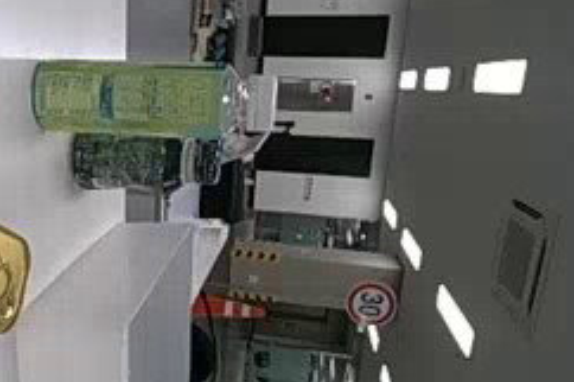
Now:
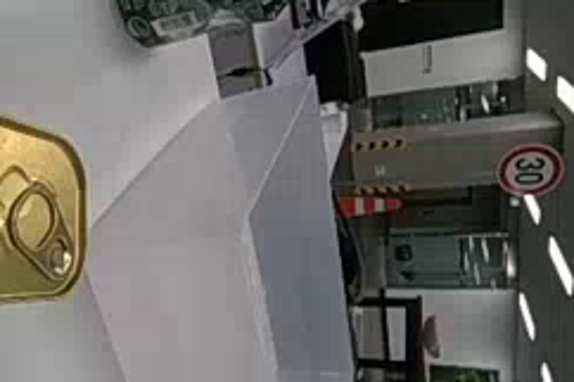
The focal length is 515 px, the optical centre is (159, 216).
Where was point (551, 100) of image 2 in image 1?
[397, 247]
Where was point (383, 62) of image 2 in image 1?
[272, 182]
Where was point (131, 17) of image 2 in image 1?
[79, 172]
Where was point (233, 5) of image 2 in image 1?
[146, 184]
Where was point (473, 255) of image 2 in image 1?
[321, 371]
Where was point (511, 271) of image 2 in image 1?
out of view
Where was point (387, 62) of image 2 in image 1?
[276, 183]
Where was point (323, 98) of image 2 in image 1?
[209, 216]
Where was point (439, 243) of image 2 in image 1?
[294, 355]
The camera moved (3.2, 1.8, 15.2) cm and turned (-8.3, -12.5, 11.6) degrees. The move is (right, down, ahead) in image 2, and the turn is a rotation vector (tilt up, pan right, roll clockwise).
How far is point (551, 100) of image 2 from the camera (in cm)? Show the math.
Match in image 1: (397, 247)
Lens distortion: small
With the camera's turn undone = (397, 247) rotated by (8.3, 12.5, -11.6) degrees = (547, 103)
Disparity in x = 547 − 551 = -4 px, too small to triangulate
Depth by eye ≈ 650.5 cm
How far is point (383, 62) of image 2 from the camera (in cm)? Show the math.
Match in image 1: (272, 182)
Lens distortion: small
With the camera's turn undone = (272, 182) rotated by (8.3, 12.5, -11.6) degrees = (383, 64)
Disparity in y = 64 − 62 = 2 px, too small to triangulate
Depth by eye ≈ 849.3 cm
